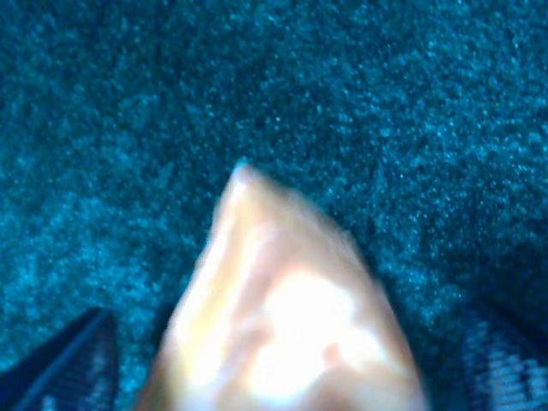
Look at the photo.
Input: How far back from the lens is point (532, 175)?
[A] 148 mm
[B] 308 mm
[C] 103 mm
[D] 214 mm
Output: A
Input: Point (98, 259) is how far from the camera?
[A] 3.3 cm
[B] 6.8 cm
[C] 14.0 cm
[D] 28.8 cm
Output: C
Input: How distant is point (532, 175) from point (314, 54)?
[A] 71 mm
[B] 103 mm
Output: A
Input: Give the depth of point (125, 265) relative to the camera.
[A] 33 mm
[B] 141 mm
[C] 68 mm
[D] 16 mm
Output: B
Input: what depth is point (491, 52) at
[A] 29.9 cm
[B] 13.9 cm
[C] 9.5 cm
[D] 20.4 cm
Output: B
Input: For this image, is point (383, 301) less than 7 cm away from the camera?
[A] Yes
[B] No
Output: B
